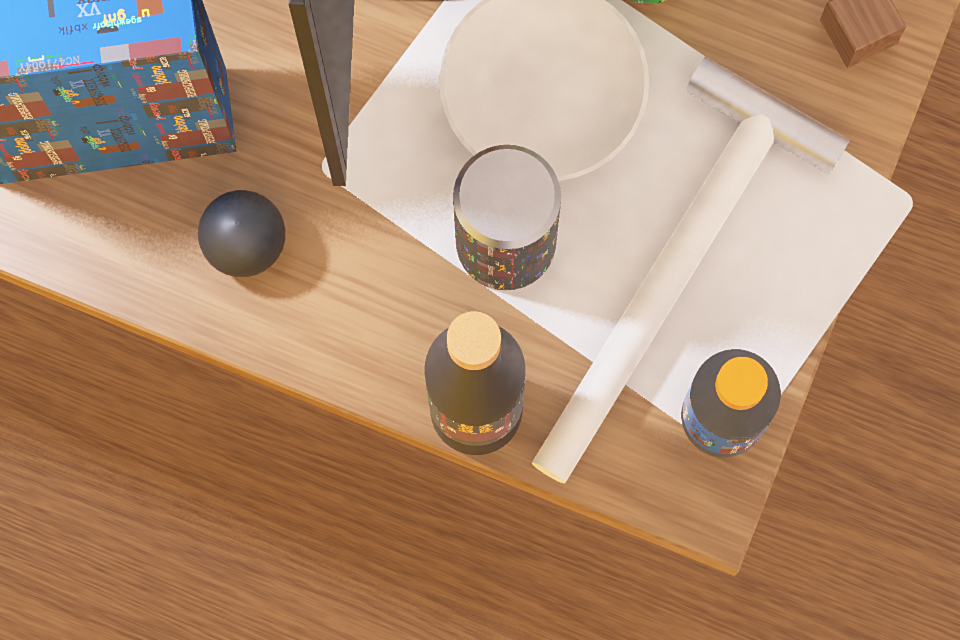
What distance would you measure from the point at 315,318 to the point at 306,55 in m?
0.364

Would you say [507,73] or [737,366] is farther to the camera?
[507,73]

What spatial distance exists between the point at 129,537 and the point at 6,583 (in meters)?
0.116

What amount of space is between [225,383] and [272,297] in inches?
24.24

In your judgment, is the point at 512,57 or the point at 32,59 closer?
the point at 32,59

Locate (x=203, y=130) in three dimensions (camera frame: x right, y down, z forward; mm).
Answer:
(-177, -122, 1523)

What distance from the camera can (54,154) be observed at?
1.528m

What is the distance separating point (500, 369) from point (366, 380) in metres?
0.197

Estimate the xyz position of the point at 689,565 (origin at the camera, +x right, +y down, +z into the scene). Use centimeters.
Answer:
(18.8, 22.0, 212.6)

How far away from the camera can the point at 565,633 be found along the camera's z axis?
2.114 metres

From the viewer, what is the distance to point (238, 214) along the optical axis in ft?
4.962

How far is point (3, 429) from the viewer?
2155mm

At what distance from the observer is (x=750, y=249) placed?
5.127 ft

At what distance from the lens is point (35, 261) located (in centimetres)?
156.5

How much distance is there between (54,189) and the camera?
5.167ft

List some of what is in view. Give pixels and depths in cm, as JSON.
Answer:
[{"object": "can", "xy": [506, 216], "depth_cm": 144.2}, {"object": "bottle", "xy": [475, 384], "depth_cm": 136.7}]

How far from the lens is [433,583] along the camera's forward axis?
212.4cm
